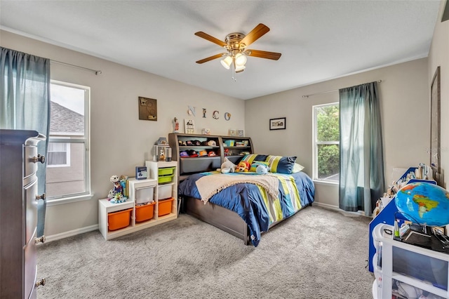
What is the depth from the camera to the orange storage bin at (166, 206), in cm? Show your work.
Edges: (173, 198), (158, 216)
Actual size parallel to the image plane ≈ 38.6 cm
Size in pixels = √((173 - 158)² + (216 - 198)²) = 23 px
Focal length ≈ 190 px
Distance = focal length × actual size / size in pixels = 190 × 38.6 / 23 = 318.9 cm
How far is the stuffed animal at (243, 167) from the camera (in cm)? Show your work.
Edges: (236, 166), (250, 166)
Actual size parallel to the image plane ≈ 29.0 cm
Size in pixels = 250 - 236 = 14 px
Distance = focal length × actual size / size in pixels = 190 × 29.0 / 14 = 393.6 cm
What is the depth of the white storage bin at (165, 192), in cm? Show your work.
Edges: (165, 184), (165, 199)
Actual size parallel to the image plane ≈ 24.2 cm
Size in pixels = 199 - 184 = 15 px
Distance = focal length × actual size / size in pixels = 190 × 24.2 / 15 = 306.5 cm
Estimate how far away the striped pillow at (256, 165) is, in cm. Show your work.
Edges: (250, 167), (268, 167)
Actual size parallel to the image plane ≈ 36.5 cm
Size in pixels = 268 - 250 = 18 px
Distance = focal length × actual size / size in pixels = 190 × 36.5 / 18 = 385.3 cm
